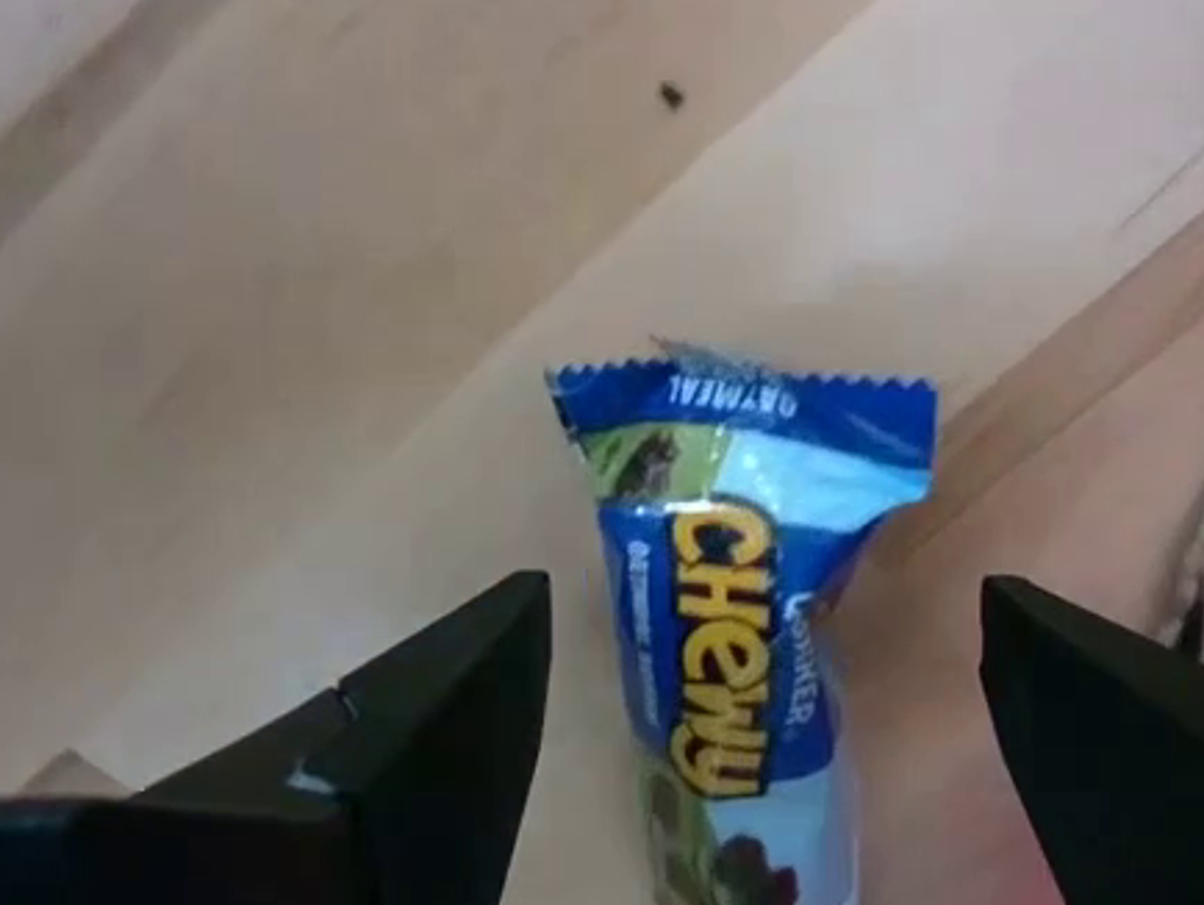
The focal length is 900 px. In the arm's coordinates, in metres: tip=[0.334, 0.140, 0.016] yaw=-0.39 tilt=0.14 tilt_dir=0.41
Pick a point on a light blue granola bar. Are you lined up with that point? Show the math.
Light blue granola bar: at (742, 662)
Spot straight below the gripper: (767, 612)
Error right in the picture ≈ -0.006 m
Error up in the picture ≈ 0.002 m
Picture right, in the arm's axes = (cos(yaw), sin(yaw)) = (cos(-0.39), sin(-0.39)) = (0.925, -0.380)
Picture up, in the arm's axes = (-sin(yaw), cos(yaw)) = (0.380, 0.925)
Move = error right × picture right + error up × picture up = -0.006 × (0.925, -0.380) + 0.002 × (0.380, 0.925) = (-0.005, 0.004) m
New position = tip + move = (0.334, 0.140) + (-0.005, 0.004) = (0.329, 0.144) m
Length of the move = √((-0.005)² + 0.004²) = 0.006 m
Lined up (within 0.02 m)? 0.006 < 0.02, so yes
